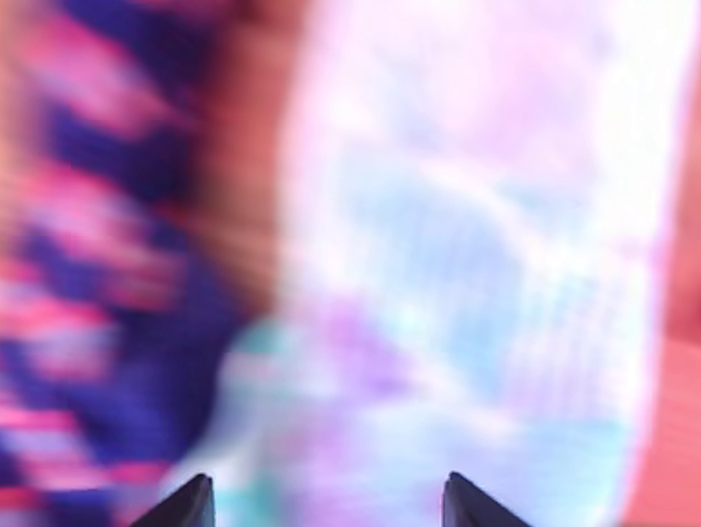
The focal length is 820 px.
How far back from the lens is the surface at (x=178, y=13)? 191 millimetres
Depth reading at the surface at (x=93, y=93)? 181 millimetres
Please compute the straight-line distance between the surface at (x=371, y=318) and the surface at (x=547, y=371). 42 millimetres
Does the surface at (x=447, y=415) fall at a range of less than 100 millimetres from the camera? no
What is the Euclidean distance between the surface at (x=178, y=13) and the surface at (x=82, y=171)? 43 millimetres
